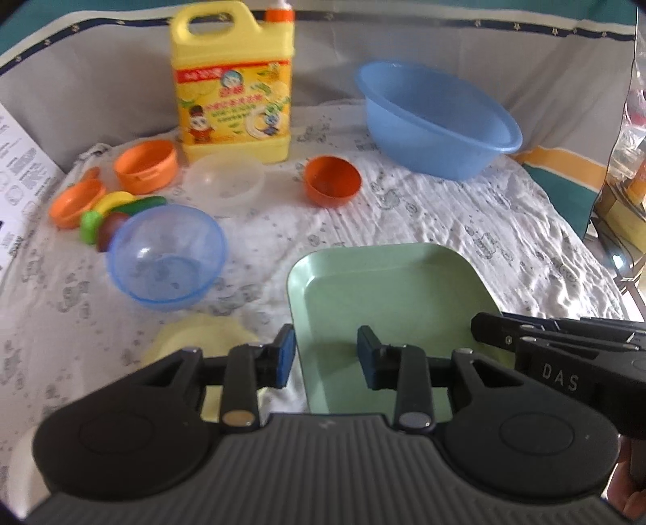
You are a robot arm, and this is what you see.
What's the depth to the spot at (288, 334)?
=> 131 mm
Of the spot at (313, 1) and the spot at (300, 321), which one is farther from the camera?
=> the spot at (313, 1)
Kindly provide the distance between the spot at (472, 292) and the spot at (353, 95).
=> 421 mm
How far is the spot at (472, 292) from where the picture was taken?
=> 190 mm
